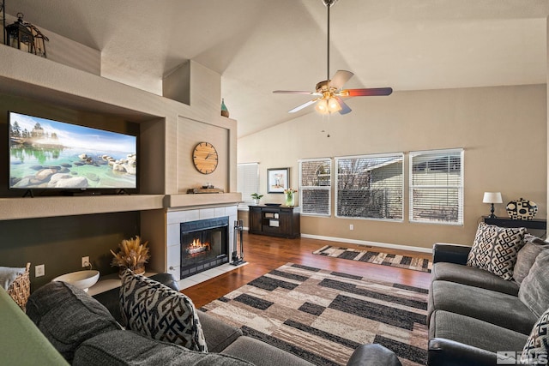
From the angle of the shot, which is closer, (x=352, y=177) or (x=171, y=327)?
(x=171, y=327)

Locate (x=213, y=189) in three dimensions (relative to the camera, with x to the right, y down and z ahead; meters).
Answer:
(-0.93, 0.10, 3.95)

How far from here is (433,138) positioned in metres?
4.97

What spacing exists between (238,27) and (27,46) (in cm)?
202

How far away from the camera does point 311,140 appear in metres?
6.30

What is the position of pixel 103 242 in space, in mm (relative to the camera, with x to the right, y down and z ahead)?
(-2177, 753, 3312)

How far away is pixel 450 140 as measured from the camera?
4.84 metres

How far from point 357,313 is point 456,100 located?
4.33 meters

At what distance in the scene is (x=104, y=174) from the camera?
3.03m

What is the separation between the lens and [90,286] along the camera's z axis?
2926 mm

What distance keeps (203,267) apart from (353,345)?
2457 millimetres

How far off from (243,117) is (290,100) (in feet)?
3.98

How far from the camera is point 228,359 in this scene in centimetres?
73

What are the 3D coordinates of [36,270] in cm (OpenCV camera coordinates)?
(-250, 92, 273)

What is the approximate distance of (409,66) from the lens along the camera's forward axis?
399cm

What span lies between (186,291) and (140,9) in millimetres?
3145

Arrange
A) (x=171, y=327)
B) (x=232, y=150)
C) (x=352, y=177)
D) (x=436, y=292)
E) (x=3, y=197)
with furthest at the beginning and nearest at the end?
(x=352, y=177) > (x=232, y=150) > (x=3, y=197) > (x=436, y=292) > (x=171, y=327)

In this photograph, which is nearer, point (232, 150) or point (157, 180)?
point (157, 180)

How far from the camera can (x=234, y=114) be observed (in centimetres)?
568

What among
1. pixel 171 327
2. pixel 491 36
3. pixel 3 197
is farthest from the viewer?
pixel 491 36

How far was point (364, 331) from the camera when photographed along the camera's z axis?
2383mm

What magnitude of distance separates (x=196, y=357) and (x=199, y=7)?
2996 mm

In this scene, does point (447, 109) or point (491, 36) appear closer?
point (491, 36)
